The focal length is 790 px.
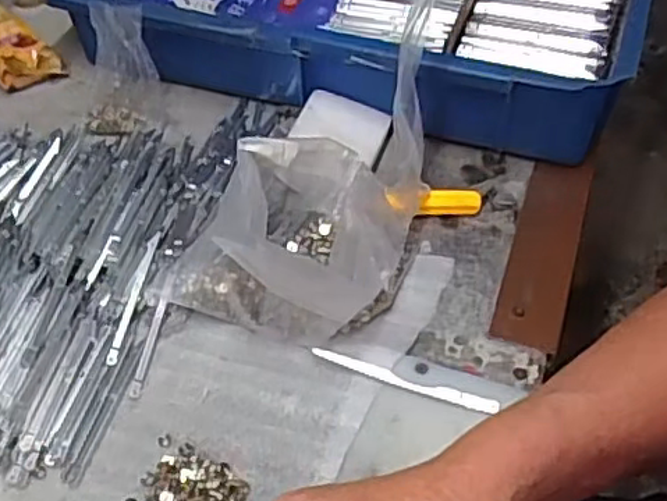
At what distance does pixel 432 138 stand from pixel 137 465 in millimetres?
299

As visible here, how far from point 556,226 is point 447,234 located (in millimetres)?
68

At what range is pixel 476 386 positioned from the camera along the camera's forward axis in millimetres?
425

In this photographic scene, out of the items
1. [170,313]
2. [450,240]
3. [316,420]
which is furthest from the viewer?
[450,240]

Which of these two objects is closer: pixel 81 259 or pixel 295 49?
pixel 81 259

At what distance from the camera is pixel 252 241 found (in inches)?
15.64

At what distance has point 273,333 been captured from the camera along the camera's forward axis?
1.475 ft

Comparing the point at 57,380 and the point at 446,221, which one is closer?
the point at 57,380

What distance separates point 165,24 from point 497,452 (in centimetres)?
37.7

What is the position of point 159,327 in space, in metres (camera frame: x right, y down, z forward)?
(-0.102, 0.045, 0.456)

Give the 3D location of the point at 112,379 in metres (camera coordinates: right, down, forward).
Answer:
(-0.123, 0.071, 0.433)

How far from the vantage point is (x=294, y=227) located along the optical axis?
508mm

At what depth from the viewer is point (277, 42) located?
53.1cm

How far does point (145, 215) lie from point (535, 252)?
24.4 cm

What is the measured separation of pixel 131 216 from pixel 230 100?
15.4 centimetres

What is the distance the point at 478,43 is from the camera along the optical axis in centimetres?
53.2

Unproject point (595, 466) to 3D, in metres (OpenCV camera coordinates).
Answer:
(0.106, 0.088, 0.329)

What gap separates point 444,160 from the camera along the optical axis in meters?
0.558

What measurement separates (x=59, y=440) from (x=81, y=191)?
6.41 inches

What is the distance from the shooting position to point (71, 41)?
2.078 ft

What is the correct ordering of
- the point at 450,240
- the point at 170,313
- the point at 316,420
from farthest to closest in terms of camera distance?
1. the point at 450,240
2. the point at 170,313
3. the point at 316,420

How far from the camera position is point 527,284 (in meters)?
0.475

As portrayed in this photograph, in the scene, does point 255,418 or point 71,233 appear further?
point 71,233
